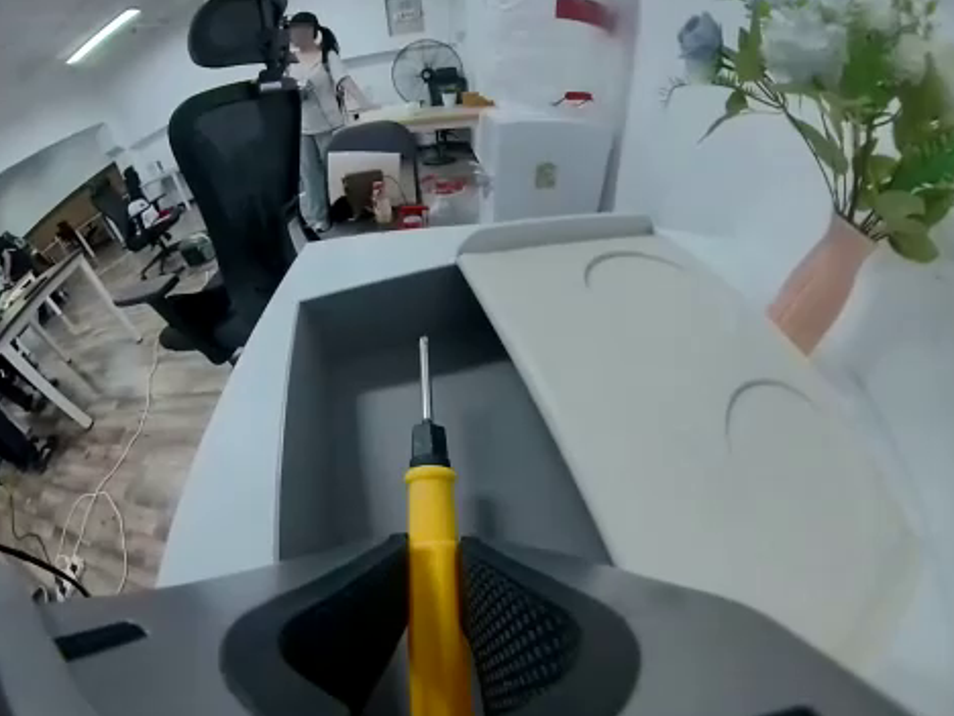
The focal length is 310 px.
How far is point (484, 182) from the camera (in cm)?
79.0
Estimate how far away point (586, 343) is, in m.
0.119
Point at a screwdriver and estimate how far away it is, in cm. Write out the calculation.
Pixel: (433, 490)
Opposite edges: (408, 544), (459, 544)
Size in the image = 459 - 408 = 51 px
Actual size ≈ 1.8 cm
Distance from the camera = focal length · actual size / size in the image = 310 · 1.8 / 51 = 10.9 cm
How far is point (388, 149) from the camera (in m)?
1.180
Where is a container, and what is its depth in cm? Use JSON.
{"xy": [314, 417], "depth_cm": 15.6}
